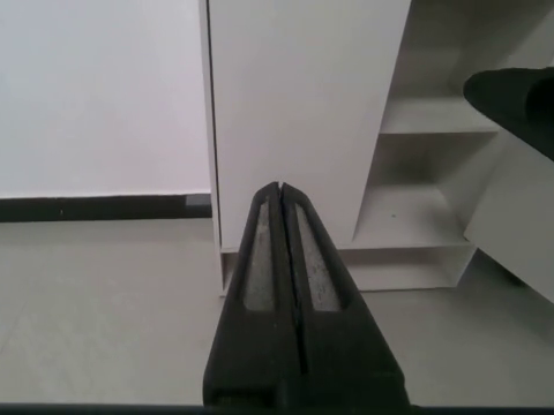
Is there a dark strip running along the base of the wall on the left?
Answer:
Yes, there is.
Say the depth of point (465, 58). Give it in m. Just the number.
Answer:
0.661
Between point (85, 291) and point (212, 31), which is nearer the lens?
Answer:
point (212, 31)
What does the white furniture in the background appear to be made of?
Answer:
It appears to be made of painted or laminated wood board.
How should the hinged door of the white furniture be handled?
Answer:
It should be swung gently by its edge so that its hinges are not strained.
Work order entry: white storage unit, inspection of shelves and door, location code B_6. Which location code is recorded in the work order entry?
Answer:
B_6
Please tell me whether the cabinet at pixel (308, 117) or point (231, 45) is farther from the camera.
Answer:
cabinet at pixel (308, 117)
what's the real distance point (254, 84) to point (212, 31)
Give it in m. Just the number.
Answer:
0.073
